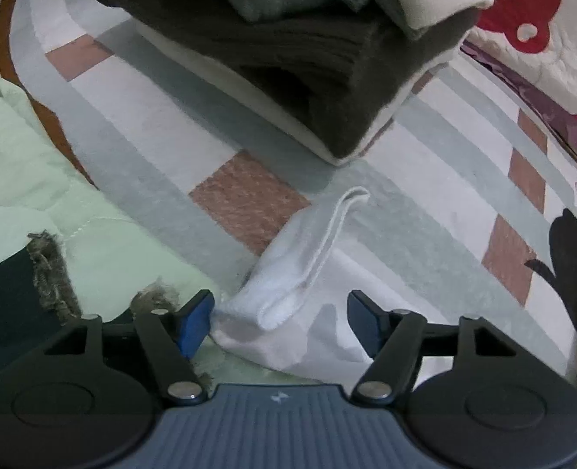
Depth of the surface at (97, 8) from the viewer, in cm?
26.5

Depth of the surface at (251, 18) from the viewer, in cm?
16.3

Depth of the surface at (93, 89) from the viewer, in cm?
23.4

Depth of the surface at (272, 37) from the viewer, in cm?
16.2

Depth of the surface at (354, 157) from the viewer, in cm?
26.4

